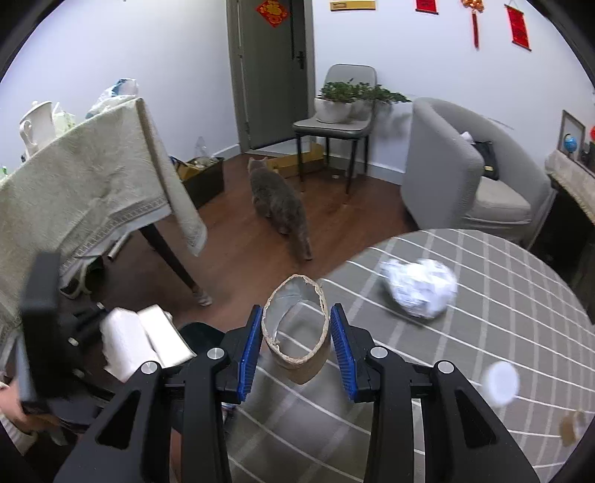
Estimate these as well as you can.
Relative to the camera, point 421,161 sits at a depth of 83.0 centimeters.
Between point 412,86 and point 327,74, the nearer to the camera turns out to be point 412,86.
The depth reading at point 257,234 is 111.0 centimeters.
